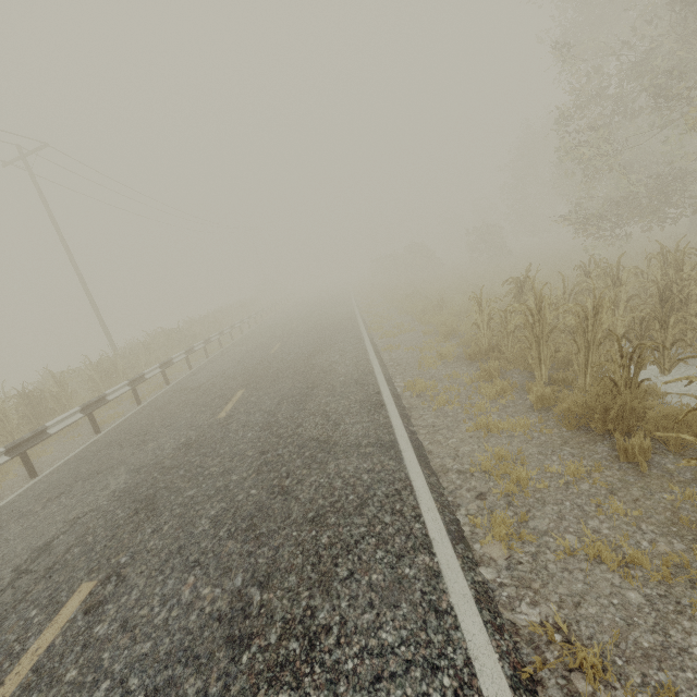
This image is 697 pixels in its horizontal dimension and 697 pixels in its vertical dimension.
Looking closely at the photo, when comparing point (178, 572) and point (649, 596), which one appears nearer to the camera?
point (649, 596)

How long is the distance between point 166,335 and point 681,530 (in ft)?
62.4

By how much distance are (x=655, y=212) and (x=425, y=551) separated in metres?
16.7

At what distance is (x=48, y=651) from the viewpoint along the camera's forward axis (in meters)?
2.96

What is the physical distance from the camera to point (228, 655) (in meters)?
2.62

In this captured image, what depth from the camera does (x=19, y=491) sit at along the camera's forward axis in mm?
6641

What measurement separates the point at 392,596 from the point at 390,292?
22.1m

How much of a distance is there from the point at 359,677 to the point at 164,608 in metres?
1.92

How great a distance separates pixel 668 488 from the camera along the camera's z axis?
11.4 feet

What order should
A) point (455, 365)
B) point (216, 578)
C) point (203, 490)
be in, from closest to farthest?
1. point (216, 578)
2. point (203, 490)
3. point (455, 365)

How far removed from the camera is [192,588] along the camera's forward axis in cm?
328

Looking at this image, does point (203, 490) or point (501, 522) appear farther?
point (203, 490)

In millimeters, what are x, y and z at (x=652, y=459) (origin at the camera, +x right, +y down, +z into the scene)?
(3400, 1235, 3893)

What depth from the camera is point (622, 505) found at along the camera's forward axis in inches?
133

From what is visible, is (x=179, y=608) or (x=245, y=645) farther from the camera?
(x=179, y=608)

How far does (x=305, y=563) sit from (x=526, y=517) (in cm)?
220

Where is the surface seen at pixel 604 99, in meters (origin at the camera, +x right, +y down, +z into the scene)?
(9.46, -9.18, 12.86)

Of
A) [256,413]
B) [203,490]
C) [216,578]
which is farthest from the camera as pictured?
[256,413]

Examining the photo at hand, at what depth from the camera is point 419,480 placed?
421 centimetres

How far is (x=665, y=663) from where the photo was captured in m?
2.19

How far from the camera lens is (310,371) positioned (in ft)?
31.6

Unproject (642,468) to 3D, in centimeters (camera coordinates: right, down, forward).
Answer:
(315, 129, 375)
